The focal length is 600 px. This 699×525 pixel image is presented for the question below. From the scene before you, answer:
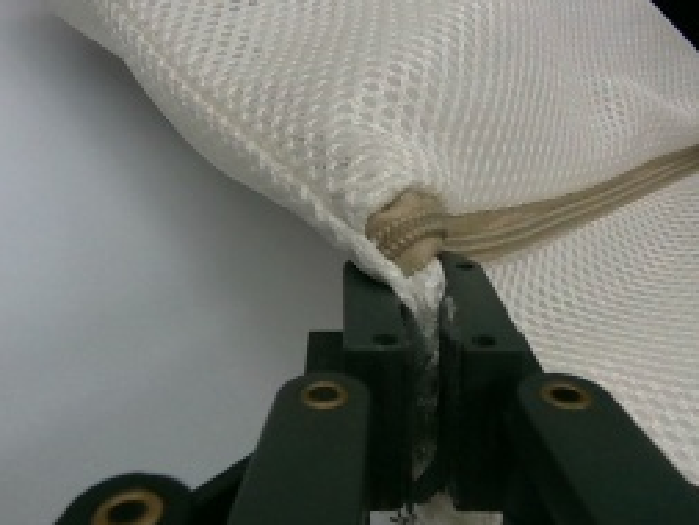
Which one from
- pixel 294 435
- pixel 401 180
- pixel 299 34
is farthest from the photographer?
pixel 299 34

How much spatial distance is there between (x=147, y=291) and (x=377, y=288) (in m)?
0.094

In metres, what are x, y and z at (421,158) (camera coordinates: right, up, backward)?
(0.014, 0.021, -0.120)

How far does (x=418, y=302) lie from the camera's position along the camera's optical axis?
9.5 cm

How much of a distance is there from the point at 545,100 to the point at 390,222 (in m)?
0.107

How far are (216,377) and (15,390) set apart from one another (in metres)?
0.045

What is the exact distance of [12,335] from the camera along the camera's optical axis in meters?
0.145

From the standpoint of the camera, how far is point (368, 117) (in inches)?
4.95

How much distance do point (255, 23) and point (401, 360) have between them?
0.106 metres

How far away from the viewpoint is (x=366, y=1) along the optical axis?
0.158 metres

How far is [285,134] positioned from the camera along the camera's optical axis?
11.2 centimetres

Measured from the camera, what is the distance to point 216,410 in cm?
14.8

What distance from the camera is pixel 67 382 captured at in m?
0.142

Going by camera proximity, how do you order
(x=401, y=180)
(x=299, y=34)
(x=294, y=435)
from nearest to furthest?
1. (x=294, y=435)
2. (x=401, y=180)
3. (x=299, y=34)

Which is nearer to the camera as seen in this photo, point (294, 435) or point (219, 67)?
point (294, 435)

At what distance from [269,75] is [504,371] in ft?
0.285

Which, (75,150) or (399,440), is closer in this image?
(399,440)

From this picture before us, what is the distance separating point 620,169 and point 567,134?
34mm

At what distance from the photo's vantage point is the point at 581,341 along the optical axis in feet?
0.510

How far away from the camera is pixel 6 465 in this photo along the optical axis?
124mm

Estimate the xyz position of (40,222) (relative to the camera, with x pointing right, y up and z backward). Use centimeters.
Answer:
(-8.8, 1.1, -17.2)

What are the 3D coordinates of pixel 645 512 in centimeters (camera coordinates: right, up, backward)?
(2.6, -2.2, -5.2)
